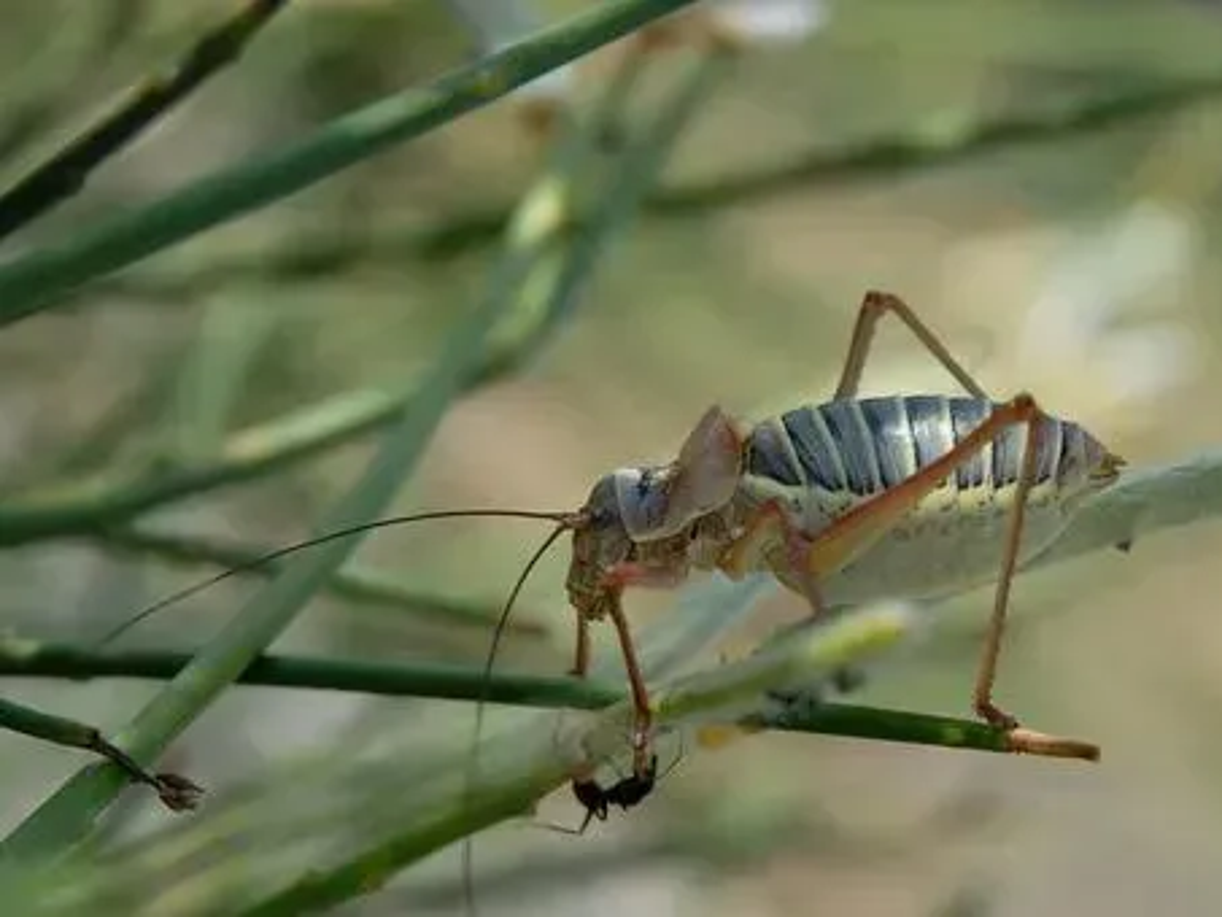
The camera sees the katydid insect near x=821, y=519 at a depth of 18.7cm.
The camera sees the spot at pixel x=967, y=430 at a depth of 18.3cm.
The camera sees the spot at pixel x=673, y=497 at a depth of 19.2cm.
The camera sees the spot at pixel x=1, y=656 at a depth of 15.4cm.
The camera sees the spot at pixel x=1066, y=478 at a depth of 17.9cm.
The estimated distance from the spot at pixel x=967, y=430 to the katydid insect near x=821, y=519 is 1.0cm.
